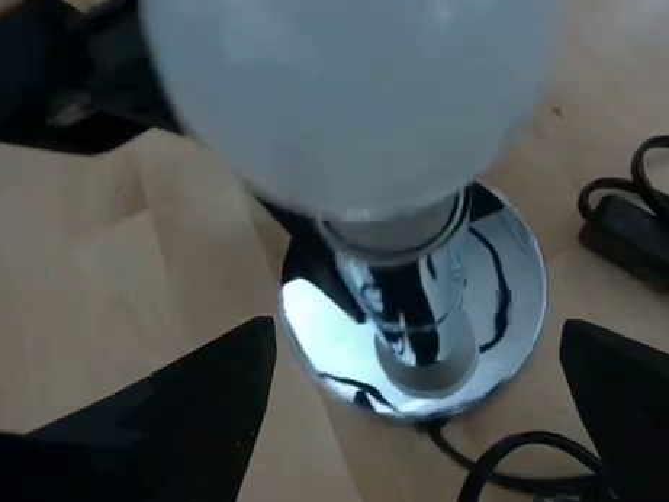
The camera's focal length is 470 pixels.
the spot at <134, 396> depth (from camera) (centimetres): 7
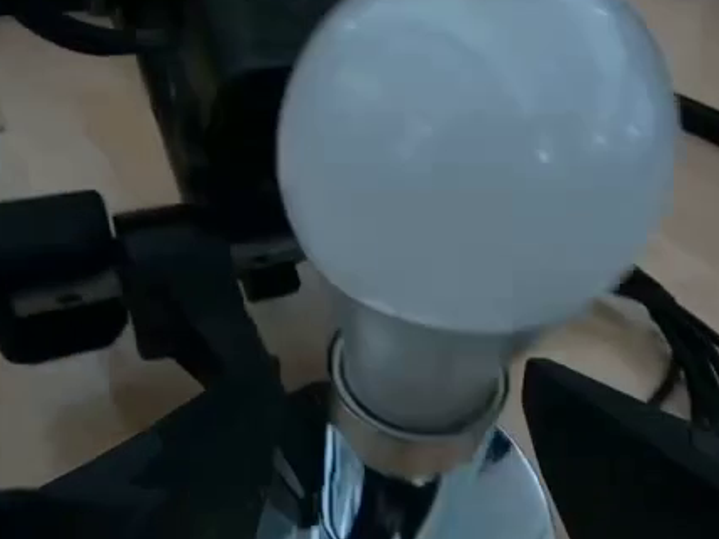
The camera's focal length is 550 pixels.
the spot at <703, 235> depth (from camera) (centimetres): 32
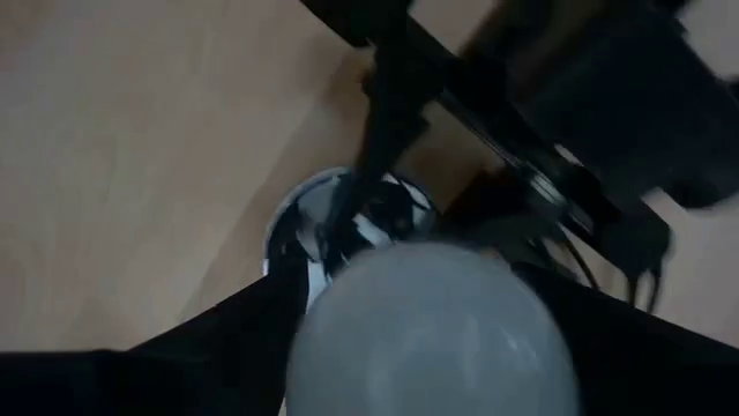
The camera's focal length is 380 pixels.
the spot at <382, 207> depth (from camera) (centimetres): 19
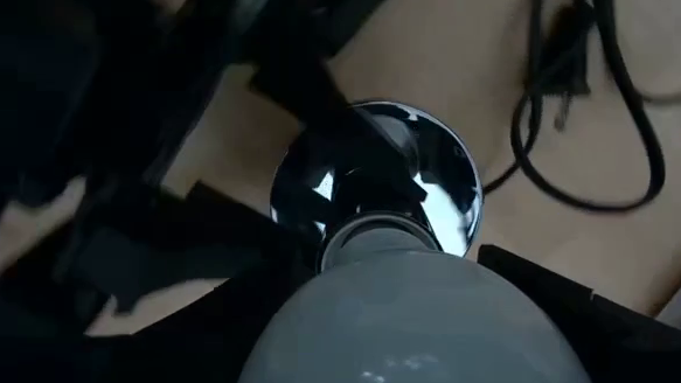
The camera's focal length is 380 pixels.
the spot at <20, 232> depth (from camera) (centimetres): 19
